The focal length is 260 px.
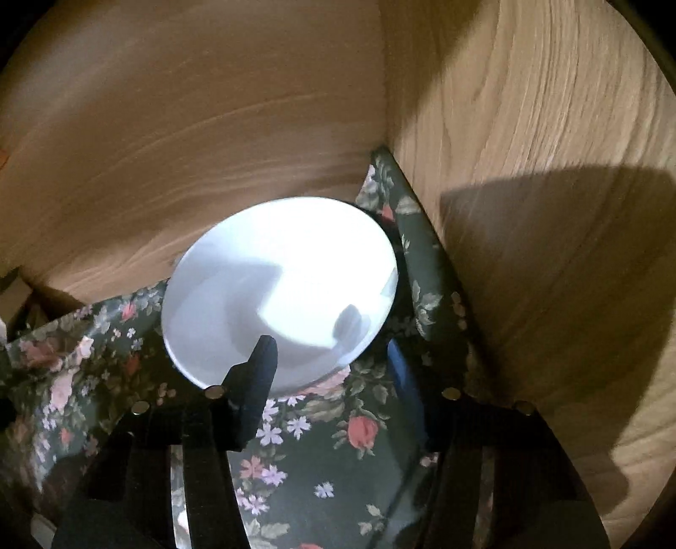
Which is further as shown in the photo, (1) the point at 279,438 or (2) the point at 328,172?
(2) the point at 328,172

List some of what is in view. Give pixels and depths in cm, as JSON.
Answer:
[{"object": "white bowl", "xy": [279, 286], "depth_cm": 17.1}, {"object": "floral cloth", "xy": [313, 465], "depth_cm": 10.9}]

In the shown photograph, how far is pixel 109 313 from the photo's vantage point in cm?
19.0

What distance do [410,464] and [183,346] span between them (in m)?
0.13

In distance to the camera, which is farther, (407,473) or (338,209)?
(338,209)

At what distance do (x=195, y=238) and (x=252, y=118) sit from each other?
0.347 ft

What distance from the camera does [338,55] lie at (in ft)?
0.36

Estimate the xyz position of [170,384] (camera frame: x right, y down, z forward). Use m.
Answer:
(-0.112, 0.073, 0.147)

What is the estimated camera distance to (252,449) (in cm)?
11.7

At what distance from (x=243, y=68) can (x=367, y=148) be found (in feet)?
0.33

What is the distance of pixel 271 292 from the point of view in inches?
6.67

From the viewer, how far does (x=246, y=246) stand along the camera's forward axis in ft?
0.57

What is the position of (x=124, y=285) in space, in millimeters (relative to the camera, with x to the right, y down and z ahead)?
(-202, 6, 198)

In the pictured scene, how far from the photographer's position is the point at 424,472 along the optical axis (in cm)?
9.9

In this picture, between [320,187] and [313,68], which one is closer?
[313,68]

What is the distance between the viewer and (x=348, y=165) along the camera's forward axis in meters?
0.17

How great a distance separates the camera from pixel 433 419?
0.06 metres

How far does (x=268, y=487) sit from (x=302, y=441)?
33 millimetres
